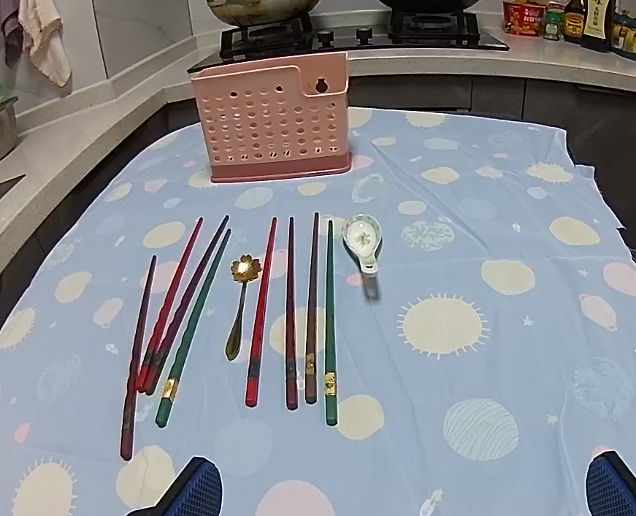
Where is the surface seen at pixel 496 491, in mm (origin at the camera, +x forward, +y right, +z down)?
(218, 99, 132)

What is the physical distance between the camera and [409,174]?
0.542 m

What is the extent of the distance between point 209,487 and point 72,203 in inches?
26.77

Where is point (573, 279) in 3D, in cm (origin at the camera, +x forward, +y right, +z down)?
(35.8, 22.5, 1.4)

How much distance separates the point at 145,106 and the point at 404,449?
0.873 m

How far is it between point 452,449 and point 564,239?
272mm

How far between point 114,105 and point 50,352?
71.6 cm

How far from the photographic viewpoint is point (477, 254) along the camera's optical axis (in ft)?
1.316

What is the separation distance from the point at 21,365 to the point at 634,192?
1.302m

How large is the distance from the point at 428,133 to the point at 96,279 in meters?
0.489

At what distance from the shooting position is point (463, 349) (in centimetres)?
31.2

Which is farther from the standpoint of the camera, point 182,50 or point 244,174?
point 182,50

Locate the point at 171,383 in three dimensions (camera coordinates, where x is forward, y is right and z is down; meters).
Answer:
(0.318, -0.112, 0.089)

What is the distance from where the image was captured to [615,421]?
0.238 m

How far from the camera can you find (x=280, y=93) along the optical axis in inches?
20.12

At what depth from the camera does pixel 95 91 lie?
3.115 ft

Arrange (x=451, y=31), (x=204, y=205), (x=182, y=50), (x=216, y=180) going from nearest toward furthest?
1. (x=204, y=205)
2. (x=216, y=180)
3. (x=451, y=31)
4. (x=182, y=50)

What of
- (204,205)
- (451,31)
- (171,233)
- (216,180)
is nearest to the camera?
(171,233)

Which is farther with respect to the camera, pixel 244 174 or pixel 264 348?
pixel 244 174

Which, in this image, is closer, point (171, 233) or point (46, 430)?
point (46, 430)

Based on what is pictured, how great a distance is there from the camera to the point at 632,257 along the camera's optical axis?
1.246 ft

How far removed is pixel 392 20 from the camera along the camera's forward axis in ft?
3.879

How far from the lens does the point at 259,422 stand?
286mm
